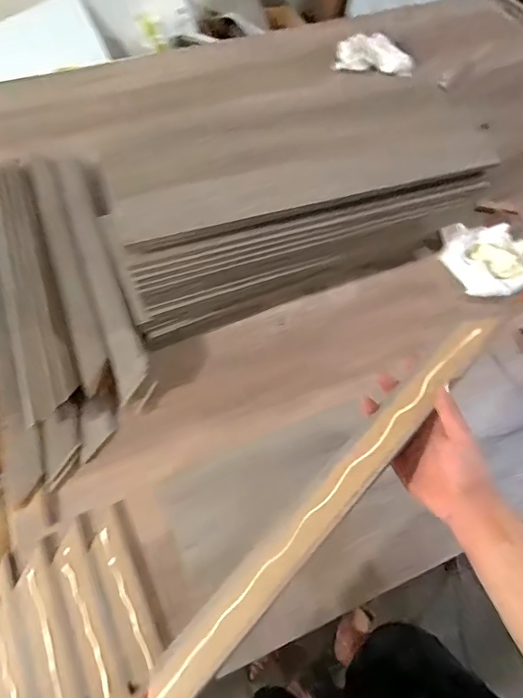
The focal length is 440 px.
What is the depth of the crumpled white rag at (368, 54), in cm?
104.5
